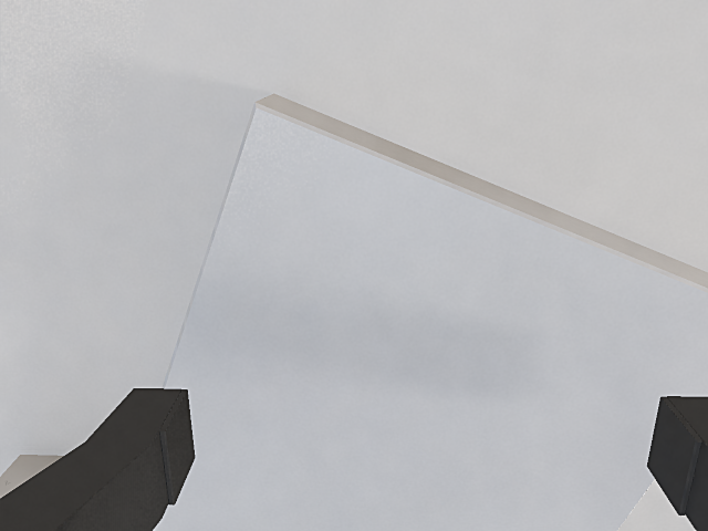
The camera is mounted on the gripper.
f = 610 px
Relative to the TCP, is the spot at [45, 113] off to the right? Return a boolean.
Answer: False
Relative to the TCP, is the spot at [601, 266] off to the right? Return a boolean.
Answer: True
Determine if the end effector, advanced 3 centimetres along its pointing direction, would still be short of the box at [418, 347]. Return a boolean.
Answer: False
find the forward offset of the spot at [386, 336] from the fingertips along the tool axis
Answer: 1.9 centimetres.
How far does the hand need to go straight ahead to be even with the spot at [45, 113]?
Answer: 4.3 centimetres.
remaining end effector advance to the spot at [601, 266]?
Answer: 1.7 centimetres.
